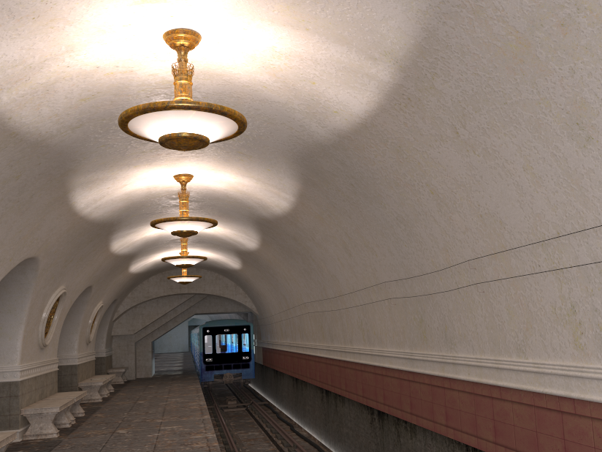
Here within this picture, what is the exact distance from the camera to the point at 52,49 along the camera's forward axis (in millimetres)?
5070

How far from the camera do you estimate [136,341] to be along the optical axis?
81.7ft

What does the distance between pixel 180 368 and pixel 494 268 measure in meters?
27.2

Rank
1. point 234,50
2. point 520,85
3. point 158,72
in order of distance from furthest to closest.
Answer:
point 158,72 > point 234,50 > point 520,85

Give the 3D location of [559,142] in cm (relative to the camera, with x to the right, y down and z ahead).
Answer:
(171, -55, 423)

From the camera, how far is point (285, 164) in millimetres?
8515

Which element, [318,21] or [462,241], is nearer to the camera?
[318,21]

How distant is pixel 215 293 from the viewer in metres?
24.1

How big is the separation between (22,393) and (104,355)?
38.7ft

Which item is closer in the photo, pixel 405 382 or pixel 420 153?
pixel 420 153

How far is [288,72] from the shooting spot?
19.2ft

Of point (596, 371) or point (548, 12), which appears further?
point (596, 371)

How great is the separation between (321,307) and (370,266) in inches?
168

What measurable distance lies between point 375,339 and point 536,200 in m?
5.53

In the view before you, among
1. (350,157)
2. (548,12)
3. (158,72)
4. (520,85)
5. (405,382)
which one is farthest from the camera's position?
(405,382)

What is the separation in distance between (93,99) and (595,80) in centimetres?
452

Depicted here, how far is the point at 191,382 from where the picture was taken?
71.6 ft

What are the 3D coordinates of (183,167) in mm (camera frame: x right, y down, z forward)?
(-1713, -854, 9529)

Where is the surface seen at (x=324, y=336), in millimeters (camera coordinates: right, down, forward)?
(489, 2328, 13661)

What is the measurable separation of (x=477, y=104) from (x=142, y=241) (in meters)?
11.9

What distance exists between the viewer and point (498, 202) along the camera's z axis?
528 cm

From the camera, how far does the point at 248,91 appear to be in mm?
6493

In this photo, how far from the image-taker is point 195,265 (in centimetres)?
2326
